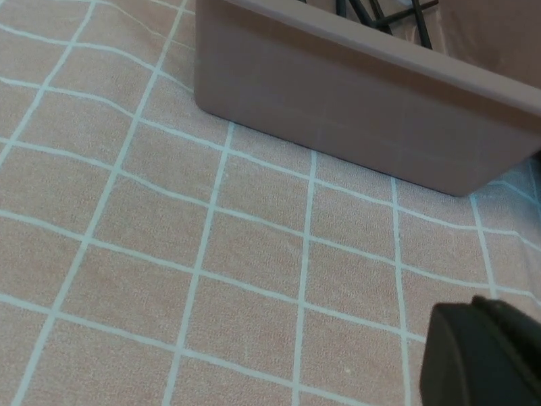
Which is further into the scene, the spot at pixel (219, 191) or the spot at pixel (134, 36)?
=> the spot at pixel (134, 36)
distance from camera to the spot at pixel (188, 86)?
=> 32.7 centimeters
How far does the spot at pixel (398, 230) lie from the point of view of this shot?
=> 31.2 centimeters
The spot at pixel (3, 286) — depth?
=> 22.0 centimeters
